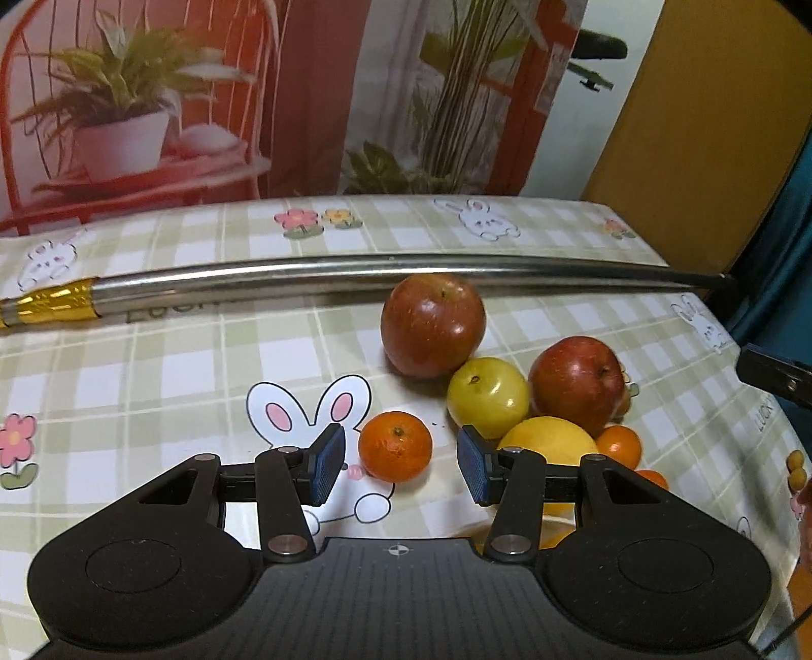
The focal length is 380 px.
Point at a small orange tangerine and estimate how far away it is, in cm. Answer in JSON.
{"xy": [396, 447], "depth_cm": 17.9}
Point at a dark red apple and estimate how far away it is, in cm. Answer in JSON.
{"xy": [432, 325], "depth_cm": 20.7}
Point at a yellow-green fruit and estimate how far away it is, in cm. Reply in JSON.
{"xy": [486, 398], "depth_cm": 19.6}
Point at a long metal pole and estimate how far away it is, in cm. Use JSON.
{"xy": [354, 273], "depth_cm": 26.2}
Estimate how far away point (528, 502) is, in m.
0.074
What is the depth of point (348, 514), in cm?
17.7
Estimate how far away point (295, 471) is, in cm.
9.9
